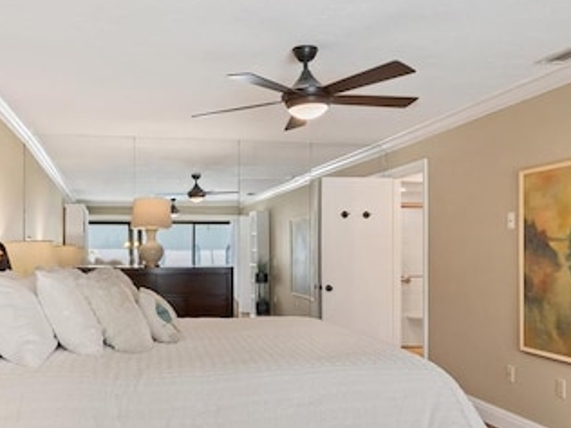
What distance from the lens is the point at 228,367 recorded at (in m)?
2.22

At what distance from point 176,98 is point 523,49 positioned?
2244 mm

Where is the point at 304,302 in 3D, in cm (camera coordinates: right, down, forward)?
(17, 93, 590)

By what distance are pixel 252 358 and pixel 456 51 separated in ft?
7.21

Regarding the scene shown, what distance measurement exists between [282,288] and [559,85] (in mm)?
3122

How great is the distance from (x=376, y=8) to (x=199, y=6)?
828mm

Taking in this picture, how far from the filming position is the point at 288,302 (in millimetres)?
5954

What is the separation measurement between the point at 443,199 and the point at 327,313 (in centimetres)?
157

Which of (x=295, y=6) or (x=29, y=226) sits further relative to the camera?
(x=29, y=226)

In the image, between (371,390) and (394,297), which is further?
(394,297)

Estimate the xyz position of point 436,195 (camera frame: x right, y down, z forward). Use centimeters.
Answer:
(131, -15, 531)

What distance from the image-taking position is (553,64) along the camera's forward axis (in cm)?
377

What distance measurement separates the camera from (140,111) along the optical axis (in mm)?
4458

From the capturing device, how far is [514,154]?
4.36 m

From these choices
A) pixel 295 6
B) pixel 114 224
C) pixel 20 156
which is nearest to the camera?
pixel 295 6

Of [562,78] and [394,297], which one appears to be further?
[394,297]

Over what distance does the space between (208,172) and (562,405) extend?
12.4ft

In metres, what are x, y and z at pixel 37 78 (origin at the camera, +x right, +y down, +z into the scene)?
(-1.63, -0.88, 3.53)

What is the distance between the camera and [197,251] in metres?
5.59

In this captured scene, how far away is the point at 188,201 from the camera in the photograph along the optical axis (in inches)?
229

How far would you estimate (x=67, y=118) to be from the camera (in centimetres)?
460

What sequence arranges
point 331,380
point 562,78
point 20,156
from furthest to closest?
point 20,156 > point 562,78 > point 331,380

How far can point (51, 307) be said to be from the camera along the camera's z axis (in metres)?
2.32
